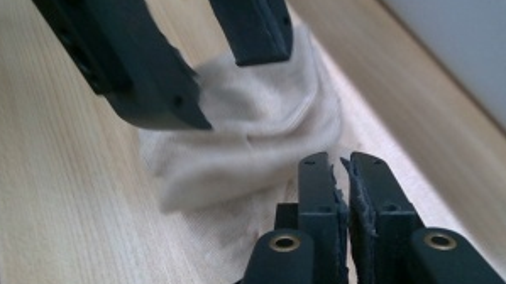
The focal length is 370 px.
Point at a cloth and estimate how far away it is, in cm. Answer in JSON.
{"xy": [269, 103], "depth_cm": 15.0}
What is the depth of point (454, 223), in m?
0.15
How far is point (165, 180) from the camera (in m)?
0.16
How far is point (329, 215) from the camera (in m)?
0.07
